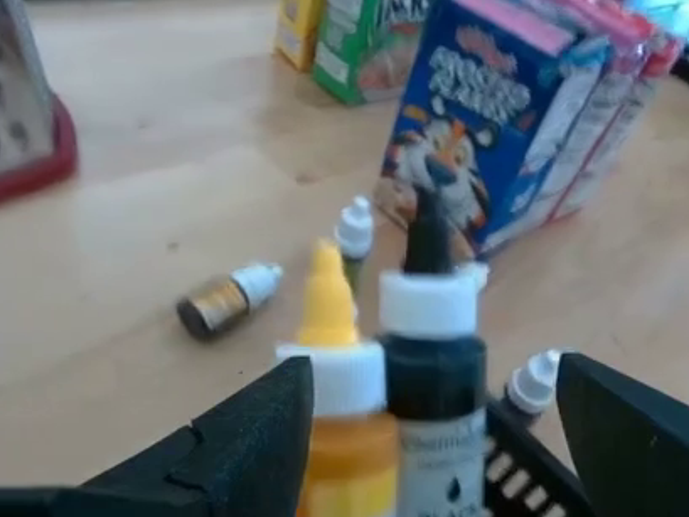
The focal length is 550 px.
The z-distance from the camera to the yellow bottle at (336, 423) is 5 inches.
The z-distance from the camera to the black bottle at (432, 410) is 5 inches.
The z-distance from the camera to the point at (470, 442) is 6 inches.
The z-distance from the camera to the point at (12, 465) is 7 inches.
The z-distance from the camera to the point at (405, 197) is 12 inches.
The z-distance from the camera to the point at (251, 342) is 9 inches.
